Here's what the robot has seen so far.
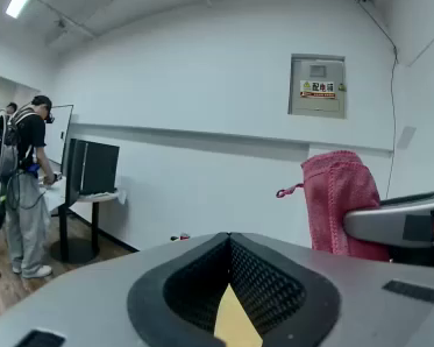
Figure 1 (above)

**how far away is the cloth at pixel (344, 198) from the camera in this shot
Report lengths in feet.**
0.5 ft.

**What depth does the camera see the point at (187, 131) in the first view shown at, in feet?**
5.6 ft.

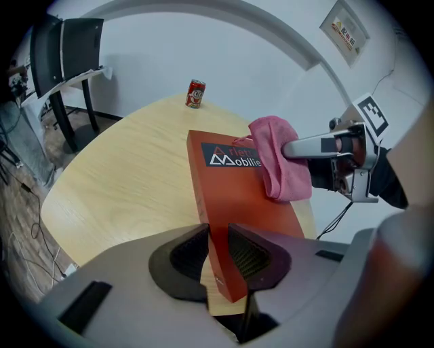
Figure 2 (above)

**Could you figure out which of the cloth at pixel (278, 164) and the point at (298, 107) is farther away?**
The point at (298, 107).

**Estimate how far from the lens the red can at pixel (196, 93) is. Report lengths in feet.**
0.9 ft.

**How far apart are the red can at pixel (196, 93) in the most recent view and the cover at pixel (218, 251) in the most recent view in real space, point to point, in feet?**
1.3 ft.

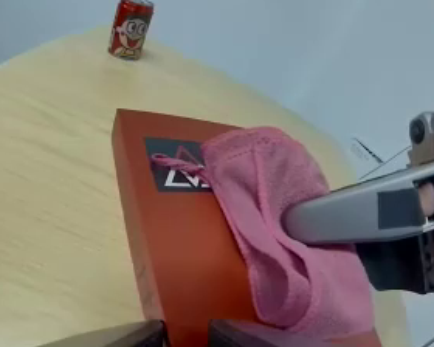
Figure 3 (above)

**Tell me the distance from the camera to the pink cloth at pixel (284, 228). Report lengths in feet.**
0.5 ft.

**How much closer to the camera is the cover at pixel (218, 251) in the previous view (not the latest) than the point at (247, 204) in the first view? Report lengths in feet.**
4.7 ft.

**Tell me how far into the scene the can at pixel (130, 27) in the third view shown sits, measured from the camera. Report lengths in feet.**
1.0 ft.

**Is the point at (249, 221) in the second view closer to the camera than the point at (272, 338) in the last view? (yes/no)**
No.

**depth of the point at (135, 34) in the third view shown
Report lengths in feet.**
1.0 ft.

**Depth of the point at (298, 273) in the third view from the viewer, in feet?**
0.4 ft.

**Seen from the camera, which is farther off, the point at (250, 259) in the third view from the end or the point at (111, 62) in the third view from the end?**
The point at (111, 62) in the third view from the end.

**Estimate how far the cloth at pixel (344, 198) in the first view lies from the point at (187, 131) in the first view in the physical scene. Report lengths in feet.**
5.5 ft.

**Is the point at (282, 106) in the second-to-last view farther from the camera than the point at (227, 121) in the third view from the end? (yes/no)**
No.

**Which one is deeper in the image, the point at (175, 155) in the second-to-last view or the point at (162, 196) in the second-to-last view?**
The point at (175, 155) in the second-to-last view.

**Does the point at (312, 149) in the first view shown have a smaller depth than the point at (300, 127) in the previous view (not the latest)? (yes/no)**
No.

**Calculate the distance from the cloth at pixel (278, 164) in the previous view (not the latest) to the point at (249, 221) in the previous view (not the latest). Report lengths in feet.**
0.3 ft.

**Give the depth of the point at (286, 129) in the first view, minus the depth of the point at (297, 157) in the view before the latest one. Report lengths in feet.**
3.7 ft.

